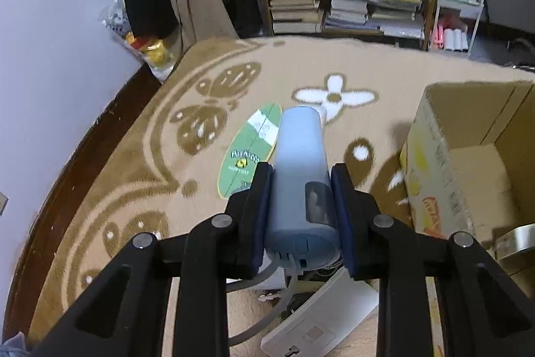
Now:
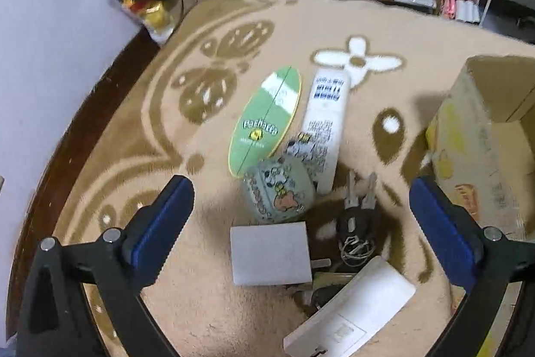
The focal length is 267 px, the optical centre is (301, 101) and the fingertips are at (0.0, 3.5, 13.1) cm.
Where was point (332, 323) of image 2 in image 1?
[304, 325]
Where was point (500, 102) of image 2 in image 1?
[470, 126]
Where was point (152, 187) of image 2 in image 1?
[152, 208]
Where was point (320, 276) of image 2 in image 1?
[294, 284]
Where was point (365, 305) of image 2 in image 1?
[334, 310]
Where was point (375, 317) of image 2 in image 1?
[345, 322]
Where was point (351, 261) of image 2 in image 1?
[322, 271]
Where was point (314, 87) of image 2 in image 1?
[291, 122]
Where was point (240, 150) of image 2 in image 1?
[228, 176]
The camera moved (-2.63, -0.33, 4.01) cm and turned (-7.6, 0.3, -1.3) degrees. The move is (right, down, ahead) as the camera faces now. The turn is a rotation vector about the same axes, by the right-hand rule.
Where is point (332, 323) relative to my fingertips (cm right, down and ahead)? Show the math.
In image 1: (304, 325)
Lens distortion: noticeable, but triangulation still works here
With the camera's turn undone = (304, 325) rotated by (7.6, -0.3, 1.3) degrees = (298, 270)
Parallax in y = 270 - 323 = -53 px
Pixels from centre = 270 - 101 = 169 px
Depth = (focal length × move down - pixels from centre × move ahead) / parallax = (267 × (-0.33) - 169 × 4.01) / (-53) = (-88.11 - 677.69) / (-53) = -765.8 / (-53) = 14.4 cm
Right of the camera ≈ 2.2 cm
Down from the camera ≈ 16.2 cm
Offset = (right, down, depth) - fingertips = (2.2, 16.2, 14.4) - (0.0, 3.5, 13.1) = (2.2, 12.7, 1.3) cm
Would closing now pinch that exact spot? no
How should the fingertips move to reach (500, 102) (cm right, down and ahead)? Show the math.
In image 1: (470, 126)
Lens distortion: too large to triangulate
Depth ≈ 21.4 cm
Right of the camera ≈ 20.1 cm
Down from the camera ≈ 0.1 cm
Offset = (right, down, depth) - fingertips = (20.1, 0.1, 21.4) - (0.0, 3.5, 13.1) = (20.1, -3.4, 8.3) cm
Would closing now pinch that exact spot? no
